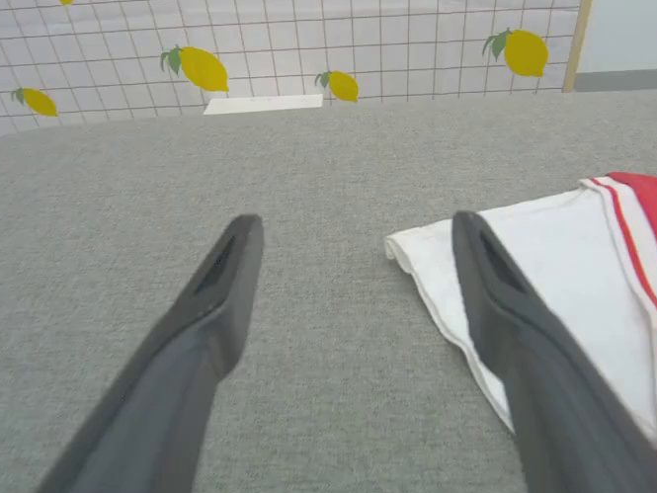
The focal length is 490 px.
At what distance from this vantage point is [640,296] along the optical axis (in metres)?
0.20

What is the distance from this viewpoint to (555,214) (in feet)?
0.79

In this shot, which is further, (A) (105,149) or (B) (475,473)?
(A) (105,149)

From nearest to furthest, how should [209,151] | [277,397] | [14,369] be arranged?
[277,397] → [14,369] → [209,151]

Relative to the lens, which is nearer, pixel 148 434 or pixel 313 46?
pixel 148 434

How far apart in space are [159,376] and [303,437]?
12.4 centimetres

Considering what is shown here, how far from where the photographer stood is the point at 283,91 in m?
0.88

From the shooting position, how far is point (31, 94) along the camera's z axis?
0.89 meters

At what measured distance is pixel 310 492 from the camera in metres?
0.17

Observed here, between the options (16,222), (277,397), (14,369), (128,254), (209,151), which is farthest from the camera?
(209,151)

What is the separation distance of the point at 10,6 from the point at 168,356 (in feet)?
3.20

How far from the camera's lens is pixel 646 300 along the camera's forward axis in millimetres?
197

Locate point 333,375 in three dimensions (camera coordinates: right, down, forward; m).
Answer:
(0.002, 0.051, 0.197)

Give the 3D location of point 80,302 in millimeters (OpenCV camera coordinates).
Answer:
(-121, 27, 239)

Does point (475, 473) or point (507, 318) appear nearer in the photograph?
point (507, 318)

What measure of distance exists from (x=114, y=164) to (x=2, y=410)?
0.618ft

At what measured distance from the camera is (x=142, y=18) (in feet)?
2.59

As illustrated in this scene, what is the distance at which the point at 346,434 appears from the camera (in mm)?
181

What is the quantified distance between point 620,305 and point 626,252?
3.1cm

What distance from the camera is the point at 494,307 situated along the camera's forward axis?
8.4 centimetres

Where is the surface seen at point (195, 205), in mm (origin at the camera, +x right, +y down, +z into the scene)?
(-80, -25, 288)

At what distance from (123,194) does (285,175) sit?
0.340ft

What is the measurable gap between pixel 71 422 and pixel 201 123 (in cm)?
25.6
